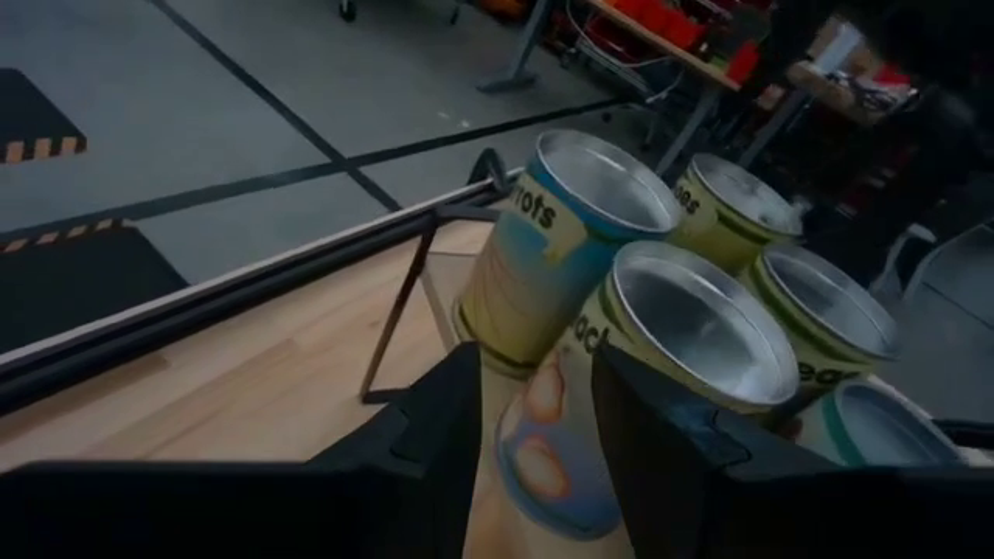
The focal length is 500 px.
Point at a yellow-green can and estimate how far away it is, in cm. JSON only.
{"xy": [841, 326], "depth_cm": 19.8}
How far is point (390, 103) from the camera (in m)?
2.581
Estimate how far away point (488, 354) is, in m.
0.238
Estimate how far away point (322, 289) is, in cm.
42.9
